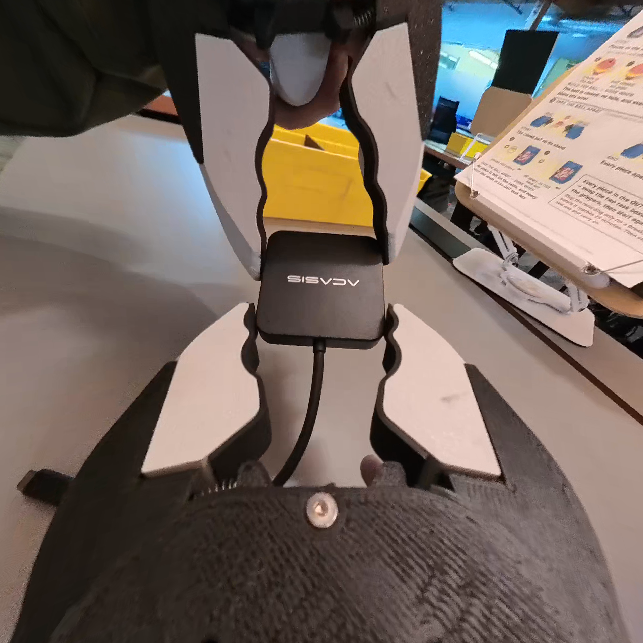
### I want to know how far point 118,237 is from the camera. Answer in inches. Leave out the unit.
10.8

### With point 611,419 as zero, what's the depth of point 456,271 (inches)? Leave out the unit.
6.5

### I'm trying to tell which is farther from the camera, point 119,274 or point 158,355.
point 119,274

